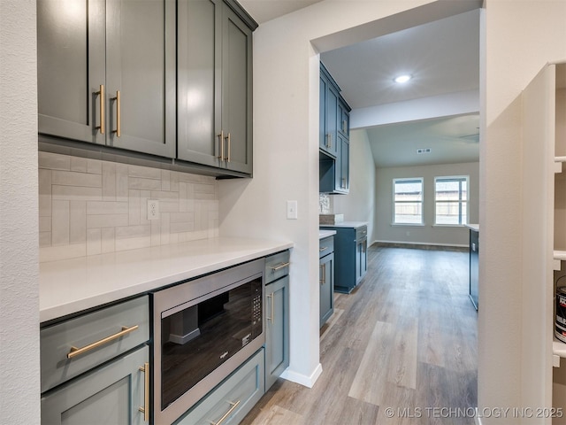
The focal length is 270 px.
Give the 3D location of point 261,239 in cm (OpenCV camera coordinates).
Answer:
(-15, 19, 190)

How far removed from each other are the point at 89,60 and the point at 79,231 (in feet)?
2.46

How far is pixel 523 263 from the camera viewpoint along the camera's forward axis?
1.21 meters

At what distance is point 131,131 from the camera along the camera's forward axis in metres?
1.18

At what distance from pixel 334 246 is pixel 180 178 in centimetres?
245

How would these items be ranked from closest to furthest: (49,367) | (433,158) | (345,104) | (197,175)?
(49,367) < (197,175) < (345,104) < (433,158)

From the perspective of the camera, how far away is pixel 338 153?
3318 mm

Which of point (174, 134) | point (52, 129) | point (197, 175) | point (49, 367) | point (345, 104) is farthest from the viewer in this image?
point (345, 104)

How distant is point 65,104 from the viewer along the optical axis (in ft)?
3.16

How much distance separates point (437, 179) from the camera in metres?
8.26

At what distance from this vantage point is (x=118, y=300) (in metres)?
0.82

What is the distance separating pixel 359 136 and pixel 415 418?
20.0 ft

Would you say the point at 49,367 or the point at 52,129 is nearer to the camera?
the point at 49,367

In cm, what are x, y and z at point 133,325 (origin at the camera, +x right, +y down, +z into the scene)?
(-48, 36, 86)

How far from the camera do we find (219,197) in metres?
2.12

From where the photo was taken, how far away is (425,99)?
3.61 metres

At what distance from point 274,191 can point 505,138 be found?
128cm

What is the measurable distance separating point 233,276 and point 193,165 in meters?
0.68

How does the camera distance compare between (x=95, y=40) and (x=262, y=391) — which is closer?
(x=95, y=40)

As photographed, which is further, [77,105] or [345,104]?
[345,104]

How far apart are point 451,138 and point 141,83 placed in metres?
7.39

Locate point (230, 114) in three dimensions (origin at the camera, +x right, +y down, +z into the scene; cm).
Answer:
(-34, -64, 175)

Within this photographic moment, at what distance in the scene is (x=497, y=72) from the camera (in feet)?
4.17
